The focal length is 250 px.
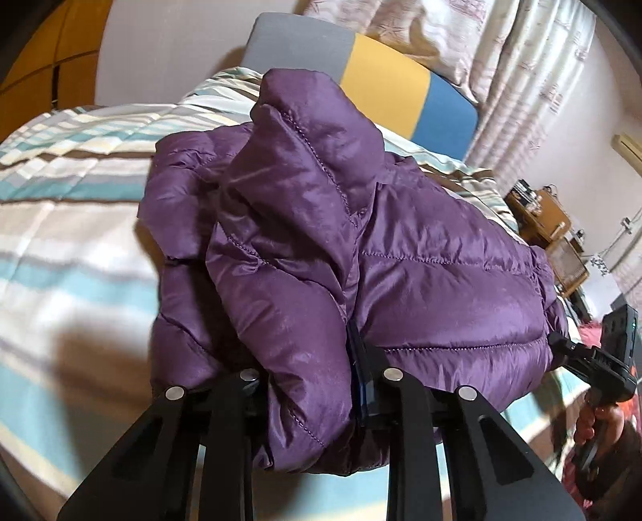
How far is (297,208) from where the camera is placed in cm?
9.1

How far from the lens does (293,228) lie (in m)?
0.094

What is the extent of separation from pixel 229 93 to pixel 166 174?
0.538 meters

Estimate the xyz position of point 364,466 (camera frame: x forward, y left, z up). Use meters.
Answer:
(0.072, -0.017, -0.076)

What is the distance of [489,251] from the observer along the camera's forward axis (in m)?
0.186

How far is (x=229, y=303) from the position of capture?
9.3 centimetres

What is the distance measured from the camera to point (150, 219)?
0.447 ft

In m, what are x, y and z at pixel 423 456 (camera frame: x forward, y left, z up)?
(0.045, -0.025, -0.046)

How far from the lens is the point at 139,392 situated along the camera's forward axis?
90 mm

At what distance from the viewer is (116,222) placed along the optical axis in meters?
0.146

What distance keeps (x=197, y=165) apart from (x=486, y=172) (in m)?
1.273

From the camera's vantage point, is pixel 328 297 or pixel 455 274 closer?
pixel 328 297

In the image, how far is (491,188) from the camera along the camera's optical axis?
94.2 centimetres

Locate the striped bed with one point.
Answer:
(60, 249)

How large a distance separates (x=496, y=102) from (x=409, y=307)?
1.531 metres

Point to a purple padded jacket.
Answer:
[361,257]

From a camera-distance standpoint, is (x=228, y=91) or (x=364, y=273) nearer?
(x=364, y=273)

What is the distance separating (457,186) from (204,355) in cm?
64.9

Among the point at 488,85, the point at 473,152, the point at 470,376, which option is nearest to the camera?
the point at 470,376
